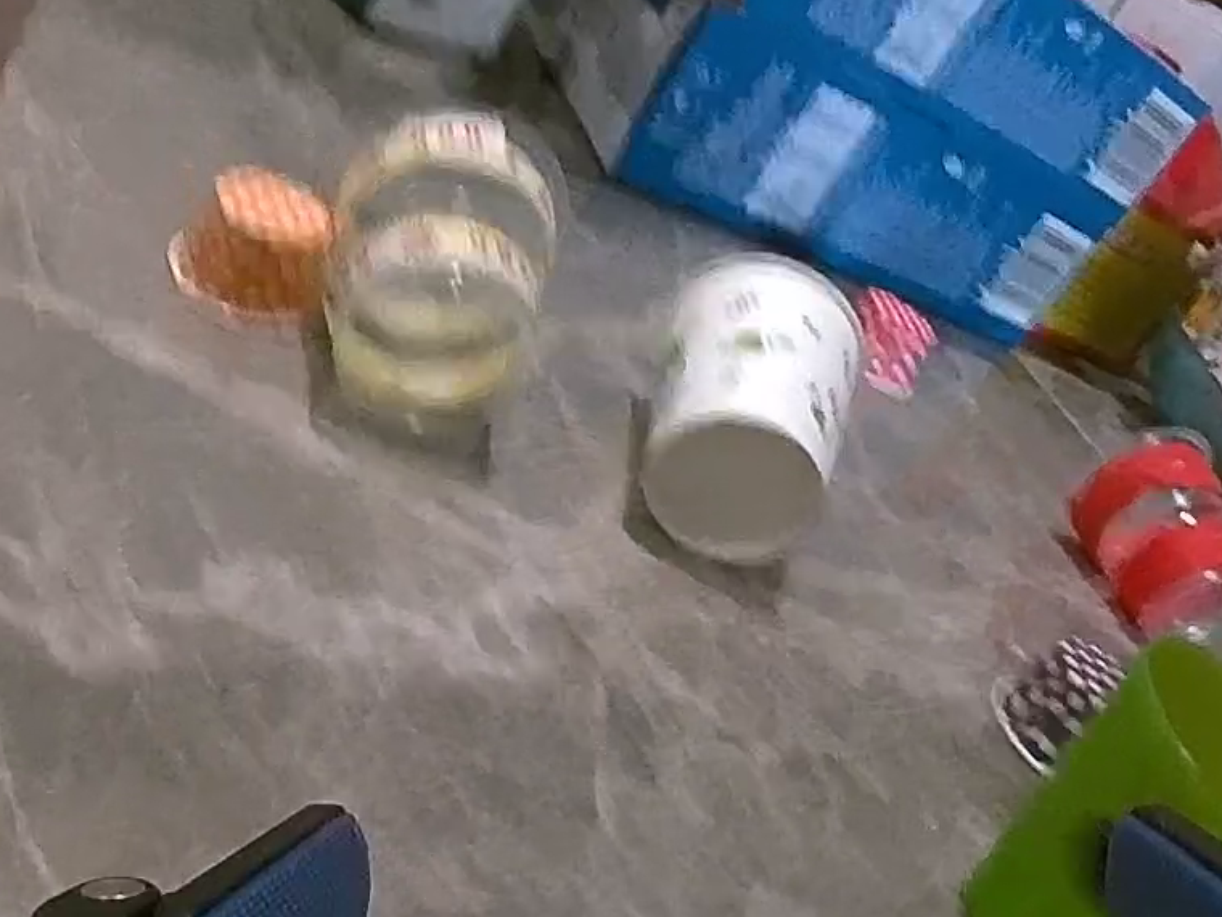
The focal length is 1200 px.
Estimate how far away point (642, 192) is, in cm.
56.7
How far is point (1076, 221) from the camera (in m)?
0.673
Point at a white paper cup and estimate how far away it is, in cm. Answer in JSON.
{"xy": [753, 402], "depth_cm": 32.3}
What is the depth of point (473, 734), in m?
0.246
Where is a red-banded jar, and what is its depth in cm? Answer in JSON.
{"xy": [1163, 515], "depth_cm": 47.7}
